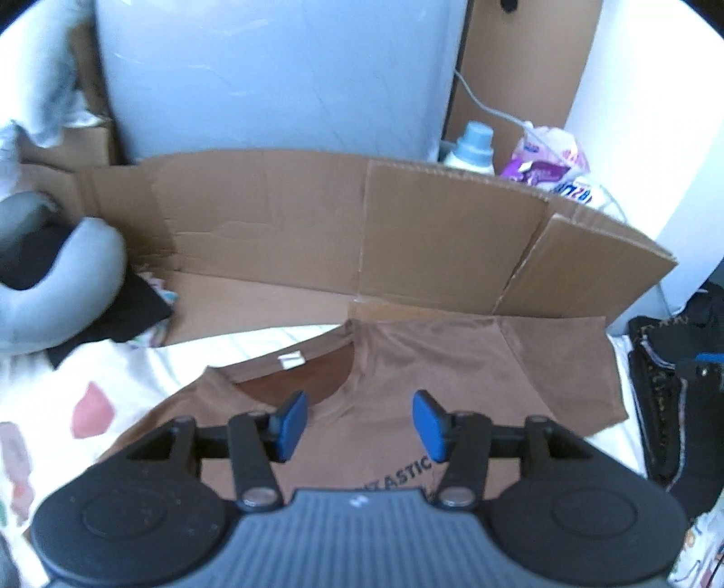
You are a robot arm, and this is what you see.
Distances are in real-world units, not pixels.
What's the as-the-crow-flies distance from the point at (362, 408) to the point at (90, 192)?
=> 49.0cm.
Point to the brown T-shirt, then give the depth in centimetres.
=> (474, 361), 39.5cm
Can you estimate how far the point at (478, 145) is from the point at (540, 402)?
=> 33.6cm.
